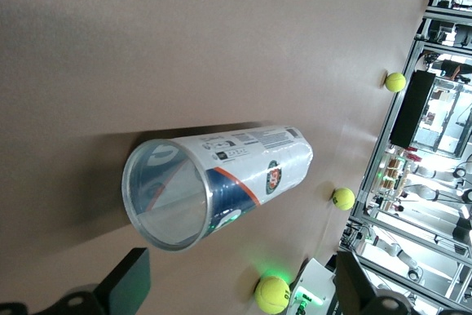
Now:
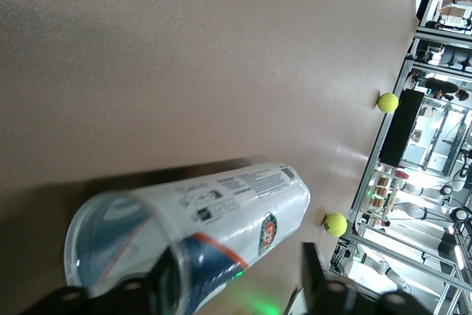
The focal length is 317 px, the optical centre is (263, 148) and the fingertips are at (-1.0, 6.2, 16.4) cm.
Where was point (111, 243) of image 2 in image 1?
[154, 176]
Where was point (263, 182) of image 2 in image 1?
[269, 137]
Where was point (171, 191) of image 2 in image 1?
[197, 139]
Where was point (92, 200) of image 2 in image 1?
[142, 145]
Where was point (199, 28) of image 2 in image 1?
[218, 9]
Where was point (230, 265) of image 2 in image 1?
[244, 194]
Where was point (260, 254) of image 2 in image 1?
[268, 193]
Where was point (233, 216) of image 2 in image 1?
[244, 159]
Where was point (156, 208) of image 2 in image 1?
[186, 148]
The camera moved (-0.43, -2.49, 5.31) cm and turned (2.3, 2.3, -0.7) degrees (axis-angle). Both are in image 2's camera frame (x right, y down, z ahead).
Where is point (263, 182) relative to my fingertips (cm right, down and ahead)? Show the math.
Match in image 1: (269, 137)
Lens distortion: small
Without the rotation = (269, 137) rotated by (-2.3, -2.3, 0.7) degrees = (256, 150)
Parallax in y = 150 - 182 = -32 px
Pixels from centre = 150 - 148 = 2 px
Depth = (focal length * move down - pixels from centre * move ahead) / parallax = (317 * (-2.49) - 2 * 5.31) / (-32) = (-789.33 - 10.62) / (-32) = -799.95 / (-32) = 25.0 cm
Right of the camera = (x - centre x) * depth / focal length = (263 - 263) * 25.0 / 317 = 0.0 cm
Down from the camera = (y - centre y) * depth / focal length = (182 - 148) * 25.0 / 317 = 2.7 cm
Offset = (right, down, depth) - fingertips = (0.0, 2.7, 25.0) - (-1.0, 6.2, 16.4) = (1.0, -3.5, 8.6) cm
Would closing now pinch that exact spot? no
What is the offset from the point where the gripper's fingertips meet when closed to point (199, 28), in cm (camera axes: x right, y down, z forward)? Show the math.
Match in image 1: (218, 9)
Lens distortion: small
Without the rotation = (218, 9) rotated by (-2.3, -2.3, 0.7) degrees = (207, 22)
Parallax in x = 207 - 199 = 8 px, too small to triangulate
Depth by eye ≈ 19.8 cm
Right of the camera = (x - centre x) * depth / focal length = (199 - 263) * 19.8 / 317 = -4.0 cm
Down from the camera = (y - centre y) * depth / focal length = (28 - 148) * 19.8 / 317 = -7.5 cm
Offset = (right, down, depth) - fingertips = (-4.0, -7.5, 19.8) - (-1.0, 6.2, 16.4) = (-3.0, -13.7, 3.4) cm
Would closing now pinch that exact spot? no
